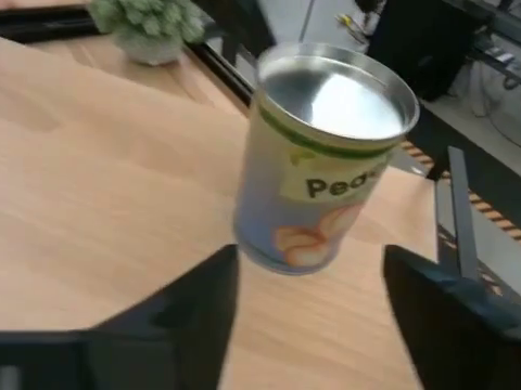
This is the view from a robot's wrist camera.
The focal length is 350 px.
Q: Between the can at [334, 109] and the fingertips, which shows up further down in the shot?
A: In the shot, the fingertips appear further down.
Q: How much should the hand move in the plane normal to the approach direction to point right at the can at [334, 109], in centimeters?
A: It's 1.0 cm right and 3.8 cm up in the gripper's frame.
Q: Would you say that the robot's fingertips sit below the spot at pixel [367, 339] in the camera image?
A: No.
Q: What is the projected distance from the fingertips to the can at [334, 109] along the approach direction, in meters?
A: Something like 0.051 m.
